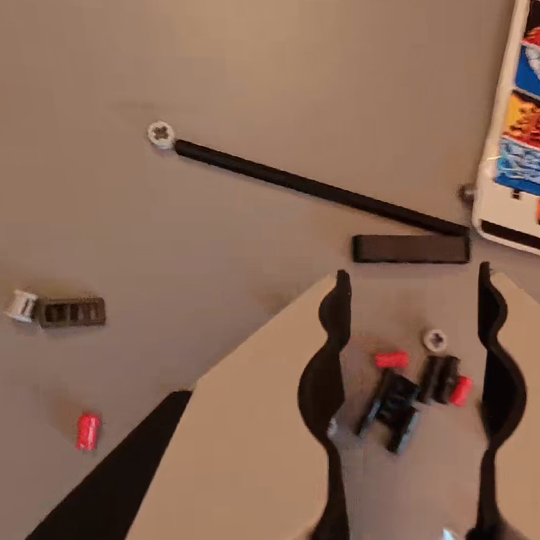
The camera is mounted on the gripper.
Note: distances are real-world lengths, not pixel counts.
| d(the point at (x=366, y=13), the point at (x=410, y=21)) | 0.6in. |
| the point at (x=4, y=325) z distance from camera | 7.4in. |
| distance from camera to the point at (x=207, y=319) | 7.3in. |
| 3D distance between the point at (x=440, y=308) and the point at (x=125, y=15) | 5.3in. |
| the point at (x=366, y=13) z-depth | 7.7in. |
